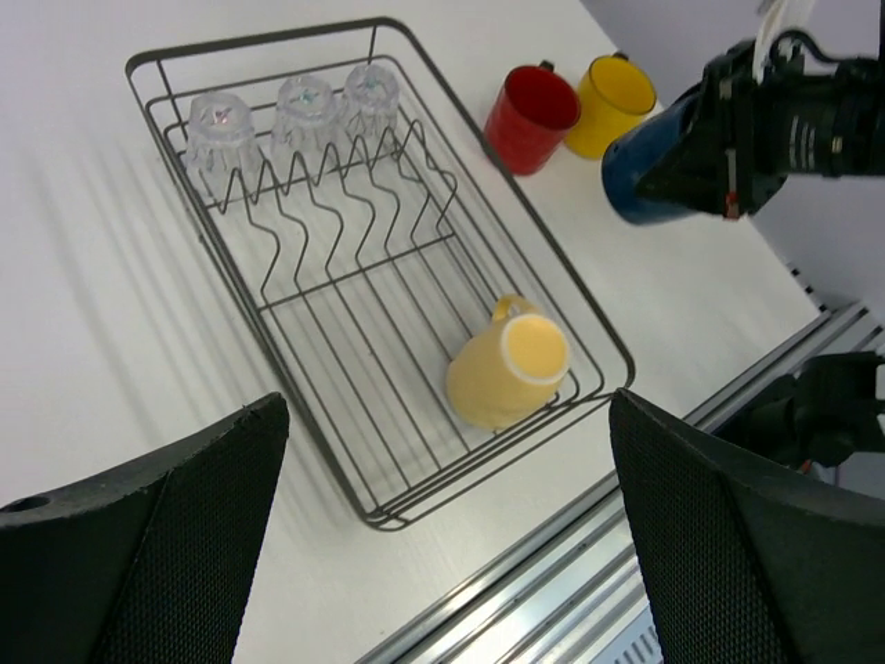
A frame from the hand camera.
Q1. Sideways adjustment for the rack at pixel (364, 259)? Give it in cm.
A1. Left: 8.1 centimeters.

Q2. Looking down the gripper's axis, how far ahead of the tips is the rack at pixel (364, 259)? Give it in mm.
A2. About 309 millimeters.

